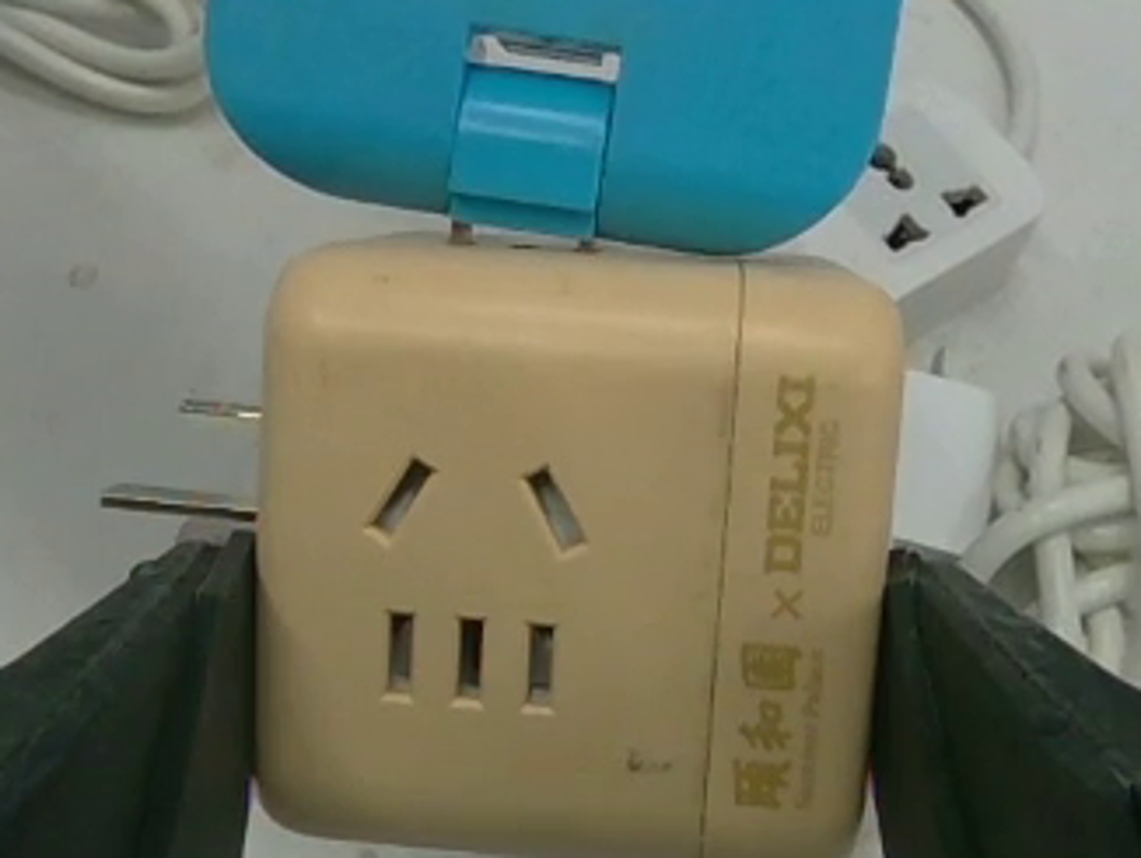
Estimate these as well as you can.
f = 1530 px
Give me the range from the camera to the blue cube adapter at [565, 50]. Report lengths in inches. No need to be exact.
6
Not the length, the width: how wide is the beige cube plug adapter at [575, 429]? Report lengths in inches. No need to be exact.
2
